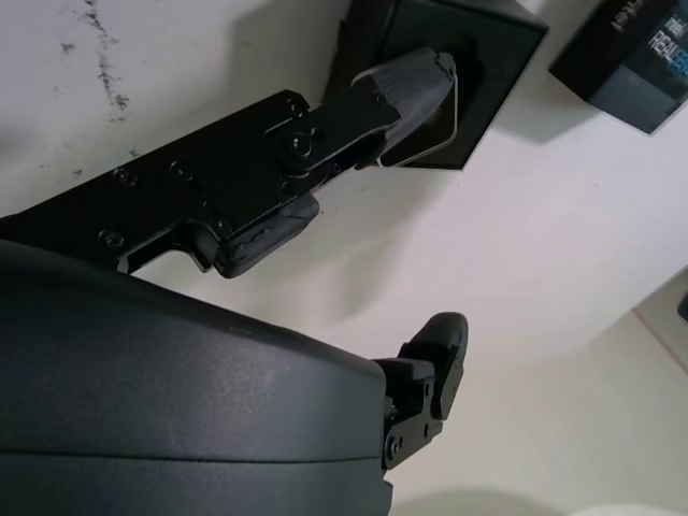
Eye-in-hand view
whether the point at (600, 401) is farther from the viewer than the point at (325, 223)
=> Yes
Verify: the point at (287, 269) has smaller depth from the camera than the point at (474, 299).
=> Yes
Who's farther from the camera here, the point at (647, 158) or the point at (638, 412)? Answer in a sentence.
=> The point at (638, 412) is further.
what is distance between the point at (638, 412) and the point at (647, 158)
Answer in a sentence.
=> I get 902 millimetres.
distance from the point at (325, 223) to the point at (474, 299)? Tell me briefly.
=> Around 268 millimetres, point to point.
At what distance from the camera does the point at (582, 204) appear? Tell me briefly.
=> Maybe 415 millimetres.
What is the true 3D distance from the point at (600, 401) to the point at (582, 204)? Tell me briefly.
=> Estimated: 822 millimetres.
